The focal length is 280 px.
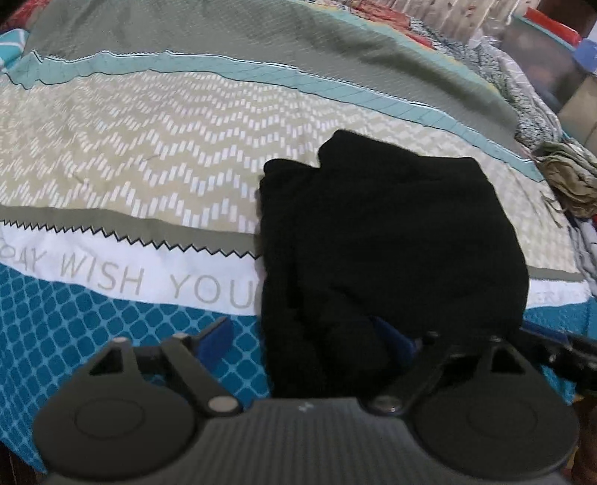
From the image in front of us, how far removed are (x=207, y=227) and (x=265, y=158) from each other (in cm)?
9.2

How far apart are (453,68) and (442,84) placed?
85mm

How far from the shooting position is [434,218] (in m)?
0.16

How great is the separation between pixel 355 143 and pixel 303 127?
12.7 cm

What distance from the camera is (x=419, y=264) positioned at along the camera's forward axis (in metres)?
0.15

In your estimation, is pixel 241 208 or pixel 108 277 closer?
pixel 108 277

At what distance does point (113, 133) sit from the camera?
196 mm

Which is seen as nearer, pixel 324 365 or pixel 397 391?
pixel 397 391

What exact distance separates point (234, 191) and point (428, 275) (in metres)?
0.15

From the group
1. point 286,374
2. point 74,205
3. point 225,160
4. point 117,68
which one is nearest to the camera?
point 286,374

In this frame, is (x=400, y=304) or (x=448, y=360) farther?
(x=400, y=304)

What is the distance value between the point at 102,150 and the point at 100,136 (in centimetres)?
2.6

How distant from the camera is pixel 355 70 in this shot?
0.45 m

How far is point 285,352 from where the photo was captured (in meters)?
0.13

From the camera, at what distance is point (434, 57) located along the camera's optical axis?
0.50m

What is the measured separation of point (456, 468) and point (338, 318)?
0.10 metres

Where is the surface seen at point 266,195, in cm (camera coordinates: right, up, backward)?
(-2.7, 4.2, -18.9)

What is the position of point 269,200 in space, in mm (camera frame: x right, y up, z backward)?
(-25, 37, -185)

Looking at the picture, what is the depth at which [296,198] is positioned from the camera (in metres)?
0.18

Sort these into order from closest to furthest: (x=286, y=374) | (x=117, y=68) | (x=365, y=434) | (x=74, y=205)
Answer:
(x=365, y=434), (x=286, y=374), (x=74, y=205), (x=117, y=68)

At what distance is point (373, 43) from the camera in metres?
0.45

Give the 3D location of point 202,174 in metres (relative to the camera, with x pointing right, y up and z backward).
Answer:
(-0.081, 0.065, -0.203)

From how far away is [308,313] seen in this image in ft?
0.47
